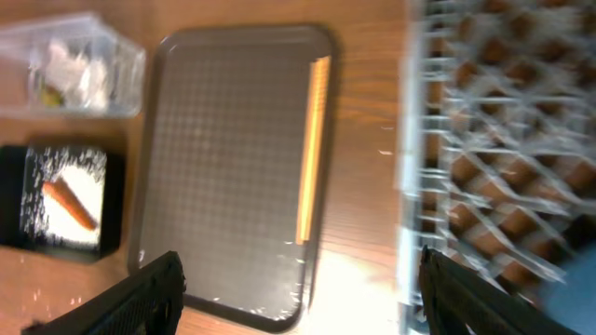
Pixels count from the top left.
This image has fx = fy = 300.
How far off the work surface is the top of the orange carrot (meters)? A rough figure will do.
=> ~0.03 m
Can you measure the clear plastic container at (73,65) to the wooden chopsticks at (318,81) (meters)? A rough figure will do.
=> ~0.41 m
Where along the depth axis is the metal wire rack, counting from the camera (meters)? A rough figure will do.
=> ~0.32 m
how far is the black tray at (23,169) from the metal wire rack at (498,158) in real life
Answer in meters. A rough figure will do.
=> ~0.78 m
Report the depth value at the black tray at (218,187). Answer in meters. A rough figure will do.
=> ~0.44 m
